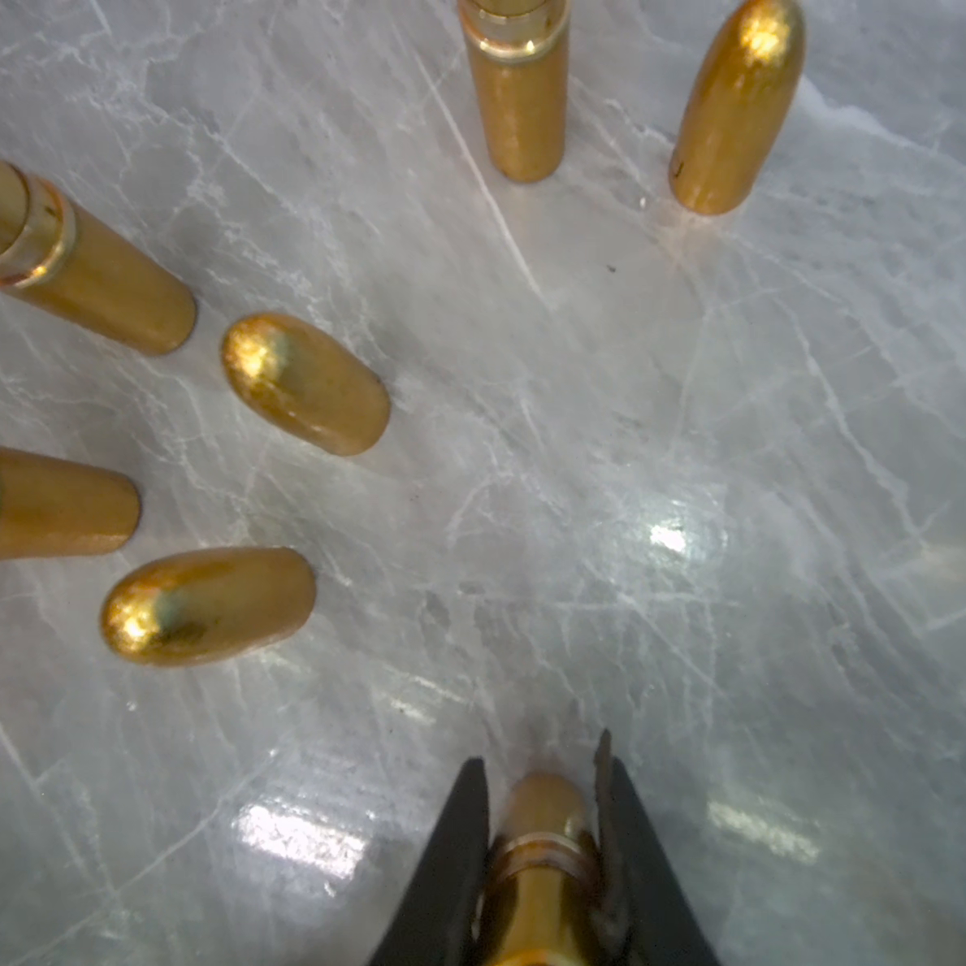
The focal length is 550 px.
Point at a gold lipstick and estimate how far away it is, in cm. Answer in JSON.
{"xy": [514, 32], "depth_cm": 9.0}
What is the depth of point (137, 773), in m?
0.115
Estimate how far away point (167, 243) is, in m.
0.129
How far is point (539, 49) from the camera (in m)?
0.094
